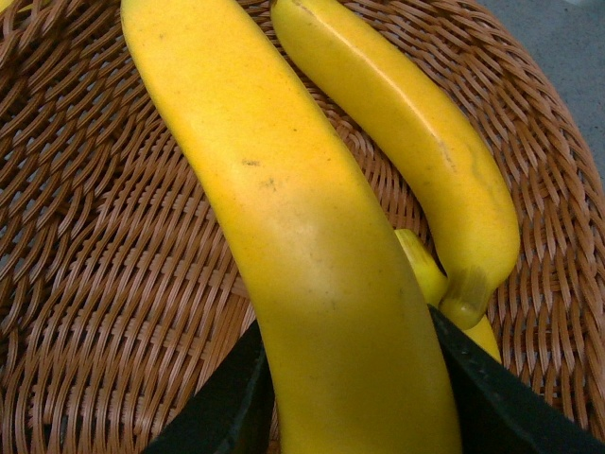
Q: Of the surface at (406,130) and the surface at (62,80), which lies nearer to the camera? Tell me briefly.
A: The nearer one is the surface at (62,80).
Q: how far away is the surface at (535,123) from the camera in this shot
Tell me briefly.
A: It's roughly 7.2 inches from the lens.
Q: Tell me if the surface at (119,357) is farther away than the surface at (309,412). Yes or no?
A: yes
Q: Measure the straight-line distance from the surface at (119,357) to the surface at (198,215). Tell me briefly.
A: Roughly 2.7 inches in a straight line.
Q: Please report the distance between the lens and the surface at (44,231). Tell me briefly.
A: 6.0 inches or so.
